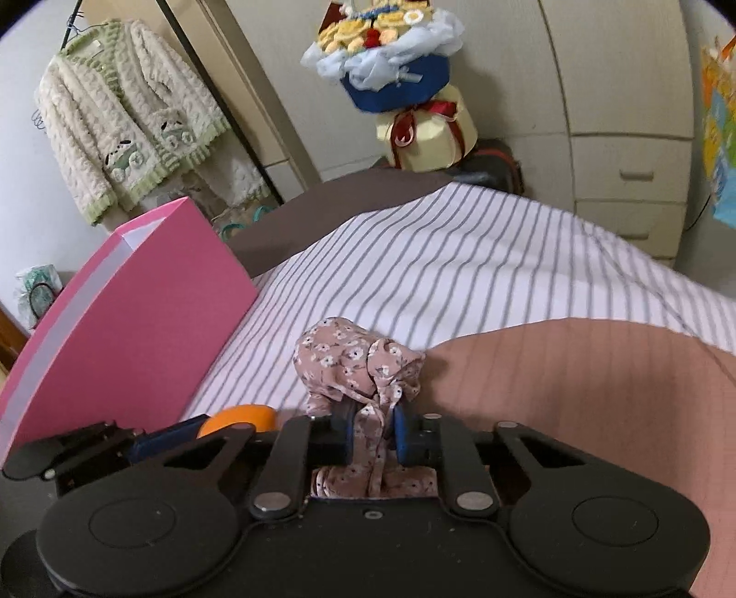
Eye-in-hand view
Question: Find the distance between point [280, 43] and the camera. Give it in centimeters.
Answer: 61.4 centimeters.

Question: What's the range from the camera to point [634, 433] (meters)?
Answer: 0.115 meters.

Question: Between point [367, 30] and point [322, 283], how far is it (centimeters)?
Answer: 44.8 centimeters.

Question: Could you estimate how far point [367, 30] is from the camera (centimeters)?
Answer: 38.7 centimeters.

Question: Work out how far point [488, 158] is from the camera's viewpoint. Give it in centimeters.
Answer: 58.6 centimeters.

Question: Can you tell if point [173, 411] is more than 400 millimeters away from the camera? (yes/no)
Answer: No.

